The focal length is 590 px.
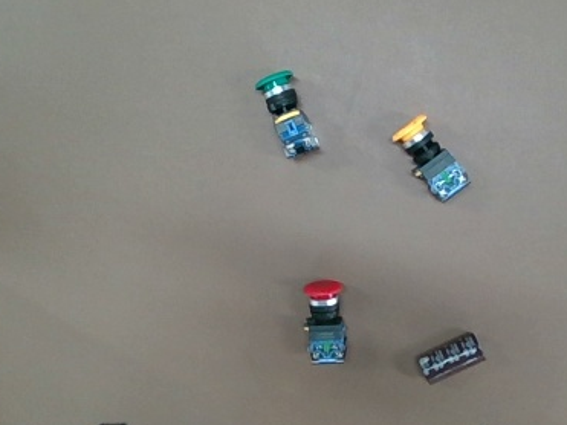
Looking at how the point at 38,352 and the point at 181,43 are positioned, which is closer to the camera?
the point at 181,43

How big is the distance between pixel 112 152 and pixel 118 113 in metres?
0.04

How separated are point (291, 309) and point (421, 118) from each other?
23.1 centimetres

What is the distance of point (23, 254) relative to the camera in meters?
0.65

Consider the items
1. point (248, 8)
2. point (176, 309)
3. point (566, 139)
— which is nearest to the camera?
point (566, 139)

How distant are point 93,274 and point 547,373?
47.9cm

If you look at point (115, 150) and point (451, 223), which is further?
point (115, 150)

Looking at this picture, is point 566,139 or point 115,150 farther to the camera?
point 115,150

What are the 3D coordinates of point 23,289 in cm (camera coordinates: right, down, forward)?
(-27.1, 8.2, 65.1)

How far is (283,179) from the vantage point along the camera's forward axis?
0.60 metres

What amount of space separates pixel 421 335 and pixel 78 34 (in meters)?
0.46

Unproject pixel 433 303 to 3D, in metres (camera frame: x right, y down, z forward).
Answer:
(0.152, 0.092, 0.583)

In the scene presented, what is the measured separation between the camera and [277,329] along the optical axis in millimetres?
612

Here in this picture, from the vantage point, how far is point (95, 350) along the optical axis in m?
0.65

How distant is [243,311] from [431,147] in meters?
0.25

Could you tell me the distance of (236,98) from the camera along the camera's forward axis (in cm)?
59.7

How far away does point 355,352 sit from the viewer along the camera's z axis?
0.60m

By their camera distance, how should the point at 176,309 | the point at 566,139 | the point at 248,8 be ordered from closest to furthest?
the point at 566,139 → the point at 248,8 → the point at 176,309

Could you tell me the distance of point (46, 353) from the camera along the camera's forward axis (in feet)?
2.15

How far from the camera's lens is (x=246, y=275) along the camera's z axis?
0.61m

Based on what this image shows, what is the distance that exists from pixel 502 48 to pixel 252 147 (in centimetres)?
26.1

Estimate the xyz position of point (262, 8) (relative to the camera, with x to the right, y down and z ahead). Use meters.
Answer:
(-0.019, -0.198, 0.585)

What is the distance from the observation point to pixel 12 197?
0.64 meters
